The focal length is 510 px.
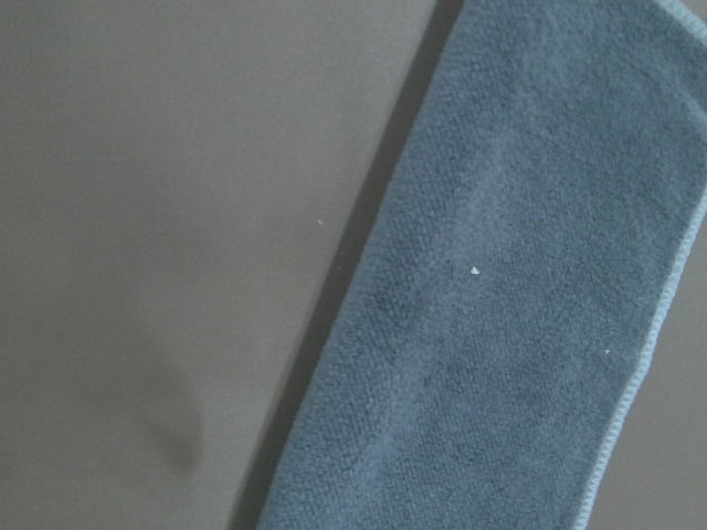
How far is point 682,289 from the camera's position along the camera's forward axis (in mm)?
205

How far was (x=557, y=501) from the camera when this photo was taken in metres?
0.195

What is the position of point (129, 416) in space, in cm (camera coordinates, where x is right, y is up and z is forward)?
(-6.8, -4.6, 15.7)

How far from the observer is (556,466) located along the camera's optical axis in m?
0.193

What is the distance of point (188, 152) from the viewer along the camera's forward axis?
15.5cm

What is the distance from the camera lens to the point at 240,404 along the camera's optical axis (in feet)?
0.542

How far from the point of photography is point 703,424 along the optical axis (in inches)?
8.53

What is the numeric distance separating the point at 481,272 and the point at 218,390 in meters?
0.096

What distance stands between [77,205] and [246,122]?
0.181 feet

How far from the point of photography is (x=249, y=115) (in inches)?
6.25

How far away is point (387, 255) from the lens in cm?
16.6

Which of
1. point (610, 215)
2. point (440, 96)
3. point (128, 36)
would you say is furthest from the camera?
point (610, 215)

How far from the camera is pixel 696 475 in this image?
219mm

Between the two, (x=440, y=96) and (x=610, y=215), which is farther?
(x=610, y=215)

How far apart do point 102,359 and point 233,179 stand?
0.220 ft

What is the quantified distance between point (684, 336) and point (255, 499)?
178mm

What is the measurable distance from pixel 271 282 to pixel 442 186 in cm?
6.4

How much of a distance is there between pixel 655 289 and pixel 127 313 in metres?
0.192

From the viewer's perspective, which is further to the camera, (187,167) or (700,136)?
(700,136)

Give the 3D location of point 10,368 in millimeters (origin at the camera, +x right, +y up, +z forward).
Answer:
(-99, -29, 147)

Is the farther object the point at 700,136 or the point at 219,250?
the point at 700,136

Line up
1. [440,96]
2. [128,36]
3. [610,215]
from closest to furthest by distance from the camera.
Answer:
[128,36]
[440,96]
[610,215]

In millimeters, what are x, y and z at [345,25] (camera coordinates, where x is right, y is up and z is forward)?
(-3, 77, 163)
